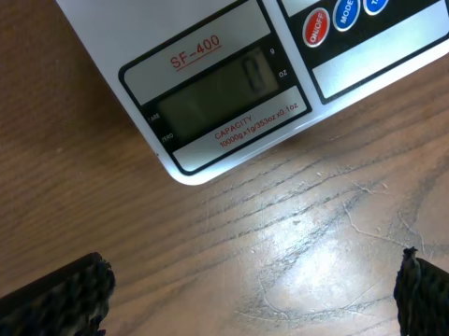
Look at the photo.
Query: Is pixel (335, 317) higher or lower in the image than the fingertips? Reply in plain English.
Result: Pixel (335, 317) is lower in the image.
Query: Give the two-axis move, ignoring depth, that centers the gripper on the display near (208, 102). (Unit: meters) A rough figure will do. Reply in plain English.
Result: In the wrist camera view, aligning the jaws with the display near (208, 102) takes a move of 0.02 m to the left and 0.04 m up.
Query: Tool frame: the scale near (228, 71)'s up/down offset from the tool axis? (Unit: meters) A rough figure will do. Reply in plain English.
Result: In the eye-in-hand camera, the up/down gap between the gripper's aim and the scale is 0.05 m up.
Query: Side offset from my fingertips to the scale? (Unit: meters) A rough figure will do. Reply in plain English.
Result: To line the gripper up with the scale, it needs to move 0.01 m to the left.
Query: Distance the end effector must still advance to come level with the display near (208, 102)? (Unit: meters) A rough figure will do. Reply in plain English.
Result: For the fingertips to be even with the display near (208, 102), the arm must advance 0.06 m.
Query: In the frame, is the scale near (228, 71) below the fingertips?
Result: No.
